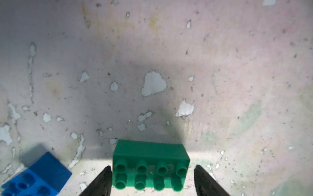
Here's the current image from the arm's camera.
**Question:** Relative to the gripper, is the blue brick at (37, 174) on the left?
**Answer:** yes

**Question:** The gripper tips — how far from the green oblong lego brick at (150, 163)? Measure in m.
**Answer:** 0.009 m

